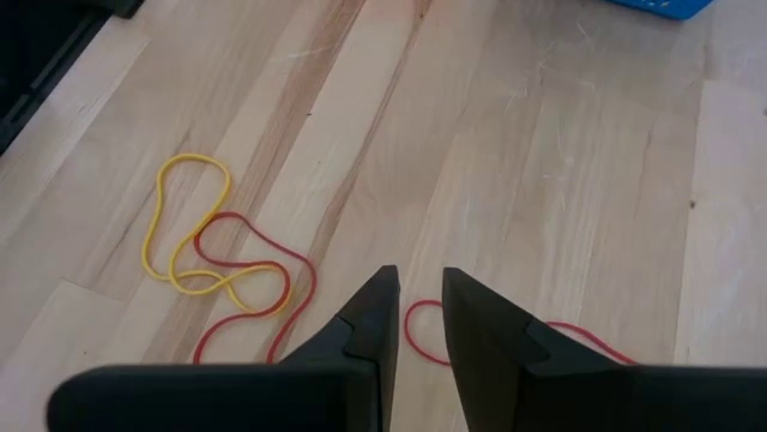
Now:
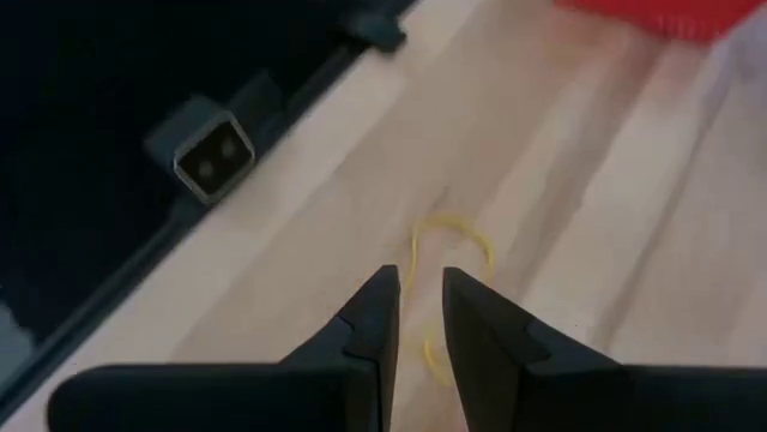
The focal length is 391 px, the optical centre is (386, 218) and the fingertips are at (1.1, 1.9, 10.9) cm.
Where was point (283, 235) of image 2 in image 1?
[35, 213]
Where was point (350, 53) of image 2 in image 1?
[94, 24]
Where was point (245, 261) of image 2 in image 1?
out of view
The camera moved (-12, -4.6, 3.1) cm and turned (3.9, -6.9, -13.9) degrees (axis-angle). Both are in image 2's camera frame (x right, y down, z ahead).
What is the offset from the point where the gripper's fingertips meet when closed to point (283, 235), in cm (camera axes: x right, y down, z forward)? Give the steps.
Match in image 1: (35, 213)
Lens distortion: small
With the camera's turn undone = (35, 213) rotated by (-3.9, 6.9, 13.9) degrees = (120, 168)
Disparity in x = 120 - 283 = -163 px
Pixels from centre = 120 - 386 = -266 px
Depth = (focal length * move right - pixels from centre * move ahead) / disparity = (391 * (-12) - (-266) * 3.1) / (-163) = (-4692 - (-824.6)) / (-163) = -3867.4 / (-163) = 23.7 cm
Right of the camera = (x - centre x) * depth / focal length = (283 - 386) * 23.7 / 391 = -6.2 cm
Down from the camera = (y - centre y) * depth / focal length = (235 - 218) * 23.7 / 391 = 1.0 cm
From the fingertips = (right, down, depth) - fingertips = (-6.2, 1.0, 23.7) - (1.1, 1.9, 10.9) = (-7.3, -0.9, 12.8) cm
Would closing now pinch that exact spot? no
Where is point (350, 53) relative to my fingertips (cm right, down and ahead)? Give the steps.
Match in image 1: (94, 24)
Lens distortion: small
With the camera's turn undone = (94, 24) rotated by (-3.9, 6.9, 13.9) degrees = (214, 16)
Disparity in x = 214 - 350 = -136 px
Pixels from centre = 214 - 386 = -172 px
Depth = (focal length * move right - pixels from centre * move ahead) / disparity = (391 * (-12) - (-172) * 3.1) / (-136) = (-4692 - (-533.2)) / (-136) = -4158.8 / (-136) = 30.6 cm
Right of the camera = (x - centre x) * depth / focal length = (350 - 386) * 30.6 / 391 = -2.8 cm
Down from the camera = (y - centre y) * depth / focal length = (53 - 218) * 30.6 / 391 = -12.9 cm
From the fingertips = (right, down, depth) - fingertips = (-2.8, -12.9, 30.6) - (1.1, 1.9, 10.9) = (-3.9, -14.8, 19.7) cm
Would closing now pinch that exact spot? no
